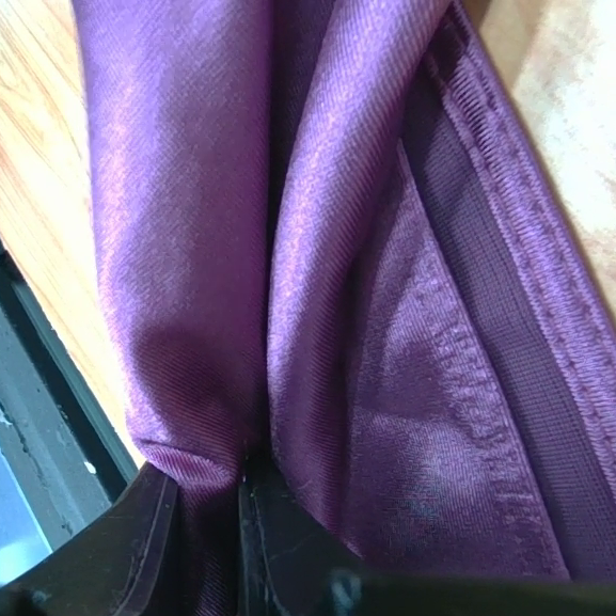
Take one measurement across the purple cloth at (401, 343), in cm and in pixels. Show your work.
Real size ≈ 7.6 cm
Endpoints: (128, 387), (604, 311)
Size in the image = √((604 - 128)² + (387 - 311)²) = 482 px
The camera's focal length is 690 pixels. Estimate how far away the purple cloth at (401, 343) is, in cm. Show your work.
Distance from the camera = focal length × real size / size in the image = 690 × 7.6 / 482 = 10.9 cm
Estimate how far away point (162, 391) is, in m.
0.123
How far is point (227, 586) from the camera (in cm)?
12.7
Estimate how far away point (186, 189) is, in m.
0.114
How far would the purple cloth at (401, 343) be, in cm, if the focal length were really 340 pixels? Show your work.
Distance from the camera = focal length × real size / size in the image = 340 × 7.6 / 482 = 5.4 cm
